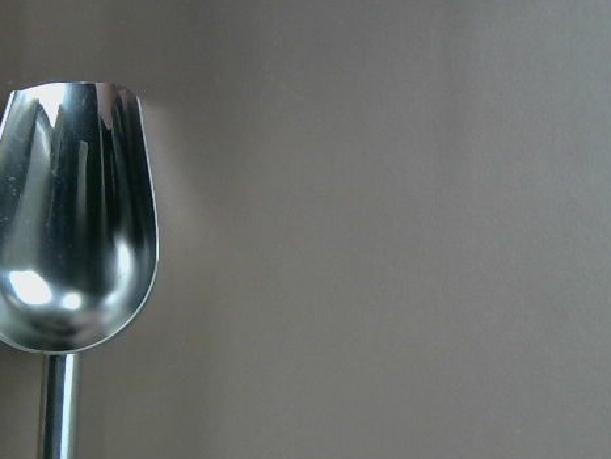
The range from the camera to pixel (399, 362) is 0.35 m.
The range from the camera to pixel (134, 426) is 0.35 m.
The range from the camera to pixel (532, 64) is 0.34 m.
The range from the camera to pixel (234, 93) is 0.34 m.
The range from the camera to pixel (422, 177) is 0.34 m.
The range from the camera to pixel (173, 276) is 0.35 m.
